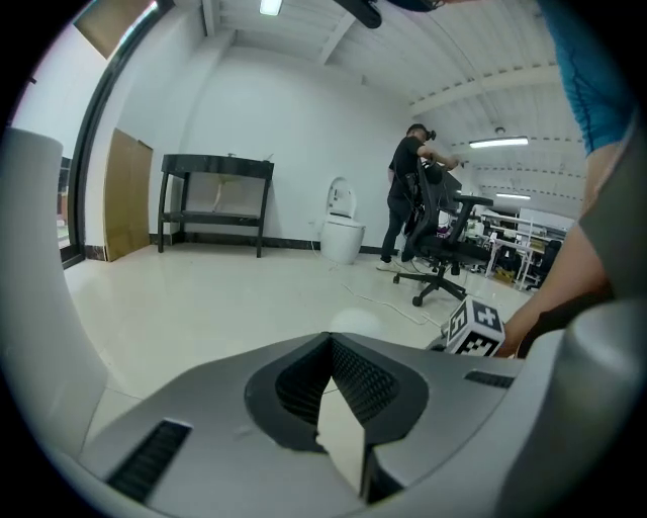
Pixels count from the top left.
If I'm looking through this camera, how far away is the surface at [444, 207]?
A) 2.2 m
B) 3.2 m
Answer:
A) 2.2 m
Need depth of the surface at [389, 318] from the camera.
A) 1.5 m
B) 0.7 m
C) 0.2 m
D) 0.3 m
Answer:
B) 0.7 m
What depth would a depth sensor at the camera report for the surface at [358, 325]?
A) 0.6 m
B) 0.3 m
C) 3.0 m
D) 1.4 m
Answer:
A) 0.6 m
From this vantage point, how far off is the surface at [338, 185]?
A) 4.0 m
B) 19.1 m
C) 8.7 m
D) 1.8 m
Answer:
D) 1.8 m
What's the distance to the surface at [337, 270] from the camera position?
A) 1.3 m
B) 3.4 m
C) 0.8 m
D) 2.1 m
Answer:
A) 1.3 m
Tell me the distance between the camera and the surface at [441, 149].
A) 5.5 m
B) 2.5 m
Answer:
B) 2.5 m
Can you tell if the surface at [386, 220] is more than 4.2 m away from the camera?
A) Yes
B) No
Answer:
B) No
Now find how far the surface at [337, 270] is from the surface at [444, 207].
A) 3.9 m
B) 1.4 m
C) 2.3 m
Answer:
C) 2.3 m
